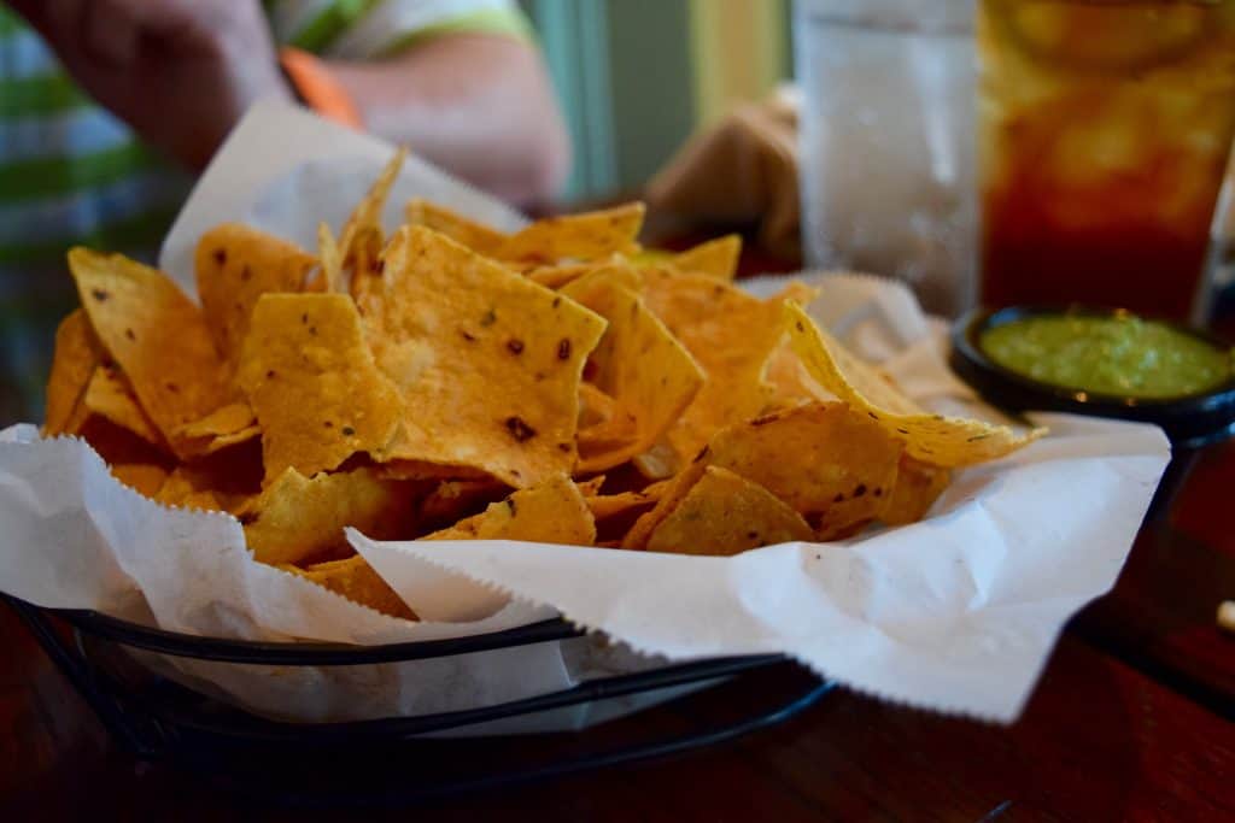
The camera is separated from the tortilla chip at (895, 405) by 50 centimetres.
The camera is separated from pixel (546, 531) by 46 centimetres.
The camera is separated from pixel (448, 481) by 48 centimetres.
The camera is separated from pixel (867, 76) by 66 centimetres.
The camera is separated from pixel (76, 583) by 45 centimetres.
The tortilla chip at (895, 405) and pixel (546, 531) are 11 centimetres apart.
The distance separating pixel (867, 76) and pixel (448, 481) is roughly 27 centimetres.
